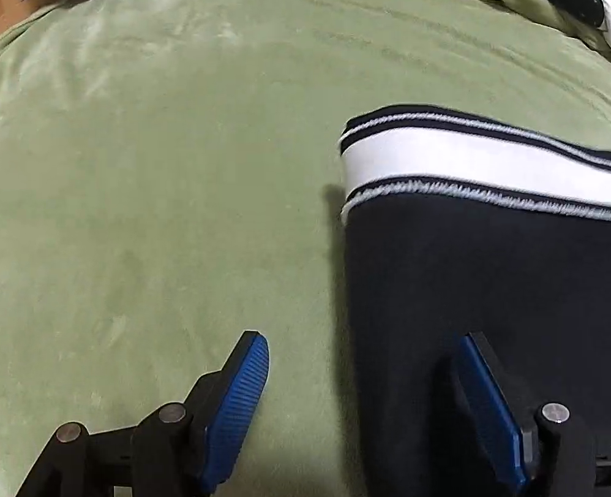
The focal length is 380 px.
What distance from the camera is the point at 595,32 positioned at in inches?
17.66

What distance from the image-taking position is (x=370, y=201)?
0.15 meters

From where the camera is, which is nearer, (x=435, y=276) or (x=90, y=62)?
(x=435, y=276)

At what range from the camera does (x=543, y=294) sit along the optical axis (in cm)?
12.7

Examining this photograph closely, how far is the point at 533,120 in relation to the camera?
0.29 metres

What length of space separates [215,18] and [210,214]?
1.007 feet

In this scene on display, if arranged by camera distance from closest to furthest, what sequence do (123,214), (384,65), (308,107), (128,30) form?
(123,214), (308,107), (384,65), (128,30)

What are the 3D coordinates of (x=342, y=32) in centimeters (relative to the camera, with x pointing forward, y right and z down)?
(35.9, 3.3, -23.3)

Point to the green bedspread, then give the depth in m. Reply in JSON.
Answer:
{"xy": [155, 184], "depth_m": 0.225}

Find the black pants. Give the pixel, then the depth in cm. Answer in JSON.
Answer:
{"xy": [553, 307], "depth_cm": 12.4}

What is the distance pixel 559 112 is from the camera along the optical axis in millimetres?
304

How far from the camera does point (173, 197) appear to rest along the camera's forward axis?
8.62 inches

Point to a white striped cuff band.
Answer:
(522, 178)

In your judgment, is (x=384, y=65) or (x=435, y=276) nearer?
(x=435, y=276)

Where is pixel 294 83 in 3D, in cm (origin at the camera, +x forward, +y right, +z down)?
(29.3, -1.3, -13.6)

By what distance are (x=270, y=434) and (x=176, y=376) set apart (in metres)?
0.05

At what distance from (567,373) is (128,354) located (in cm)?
19.0

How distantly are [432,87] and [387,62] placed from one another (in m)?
0.05

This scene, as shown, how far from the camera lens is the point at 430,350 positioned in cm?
11.8

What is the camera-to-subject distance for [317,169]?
0.766 ft
